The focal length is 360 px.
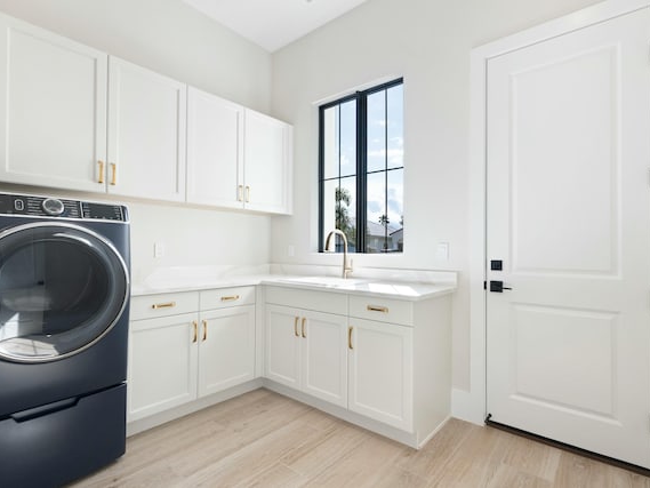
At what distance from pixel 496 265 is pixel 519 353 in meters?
0.53

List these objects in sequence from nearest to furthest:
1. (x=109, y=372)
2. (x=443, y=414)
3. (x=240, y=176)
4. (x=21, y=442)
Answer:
1. (x=21, y=442)
2. (x=109, y=372)
3. (x=443, y=414)
4. (x=240, y=176)

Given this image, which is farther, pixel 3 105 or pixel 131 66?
pixel 131 66

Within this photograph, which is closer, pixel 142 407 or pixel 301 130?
pixel 142 407

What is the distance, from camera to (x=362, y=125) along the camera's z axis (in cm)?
302

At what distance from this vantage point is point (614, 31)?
183cm

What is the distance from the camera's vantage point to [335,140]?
10.7 ft

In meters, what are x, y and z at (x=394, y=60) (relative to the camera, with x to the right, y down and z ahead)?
(0.52, -1.37, 2.69)

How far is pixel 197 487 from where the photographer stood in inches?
65.6

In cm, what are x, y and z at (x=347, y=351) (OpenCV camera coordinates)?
(14, 67, 225)

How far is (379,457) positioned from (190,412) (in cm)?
128

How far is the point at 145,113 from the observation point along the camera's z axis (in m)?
2.35

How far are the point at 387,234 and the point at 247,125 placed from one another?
1.46 metres

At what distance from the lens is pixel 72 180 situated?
6.72 ft

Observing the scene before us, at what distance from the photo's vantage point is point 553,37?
2008 mm

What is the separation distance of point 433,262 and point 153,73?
88.7 inches

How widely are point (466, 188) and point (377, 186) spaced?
800mm

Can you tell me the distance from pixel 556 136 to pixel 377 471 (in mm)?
2028

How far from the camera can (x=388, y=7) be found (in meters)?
2.71

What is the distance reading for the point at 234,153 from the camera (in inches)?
114

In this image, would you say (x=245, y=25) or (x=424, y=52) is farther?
(x=245, y=25)

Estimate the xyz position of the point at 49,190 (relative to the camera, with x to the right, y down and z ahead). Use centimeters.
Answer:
(-166, -32, 218)

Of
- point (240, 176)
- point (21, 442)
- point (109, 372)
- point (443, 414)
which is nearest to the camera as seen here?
point (21, 442)
